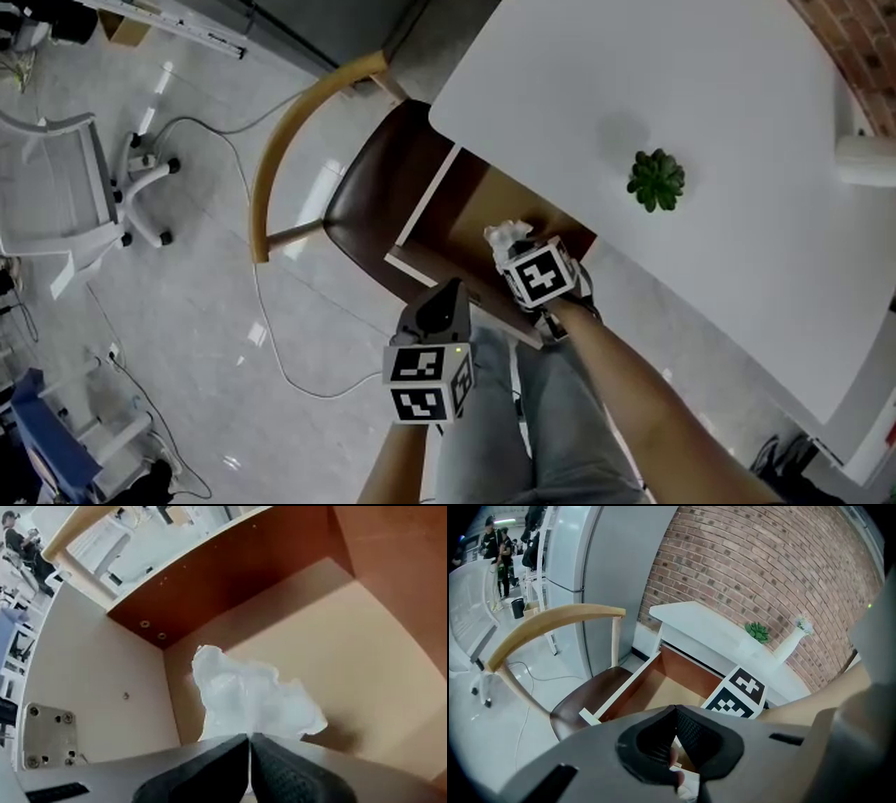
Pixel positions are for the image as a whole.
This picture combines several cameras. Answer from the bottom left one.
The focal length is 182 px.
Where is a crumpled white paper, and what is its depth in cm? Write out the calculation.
Location: (254, 693)
Opposite edges: (199, 692), (307, 692)
Apparent size = 307 - 199 = 108 px
Physical size: about 6.7 cm
Depth = focal length * physical size / apparent size = 182 * 6.7 / 108 = 11.3 cm
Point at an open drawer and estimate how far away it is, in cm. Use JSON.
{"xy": [393, 640], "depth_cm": 15.9}
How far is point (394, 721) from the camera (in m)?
0.131
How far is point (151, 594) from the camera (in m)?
0.181
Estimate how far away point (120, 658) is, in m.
0.166
